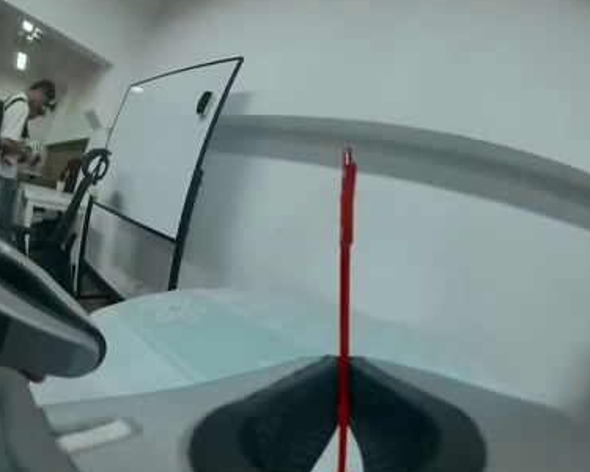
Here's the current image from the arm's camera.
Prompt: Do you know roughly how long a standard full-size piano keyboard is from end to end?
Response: A standard 88-key piano keyboard is about 1.2 metres long.

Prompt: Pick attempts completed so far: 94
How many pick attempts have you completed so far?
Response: I've completed 94 pick attempts so far.

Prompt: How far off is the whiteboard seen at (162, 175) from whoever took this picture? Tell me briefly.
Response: It's about 1141 millimeters away.

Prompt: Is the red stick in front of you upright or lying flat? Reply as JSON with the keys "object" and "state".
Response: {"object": "red stick", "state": "upright"}

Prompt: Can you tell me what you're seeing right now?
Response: I see a thin red stick standing up between my dark gripper fingers over a pale surface, with a whiteboard on a stand, a dark chair and a person looking down in the background.

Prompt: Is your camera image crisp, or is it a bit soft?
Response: It's a bit soft, with fine details looking slightly blurred.

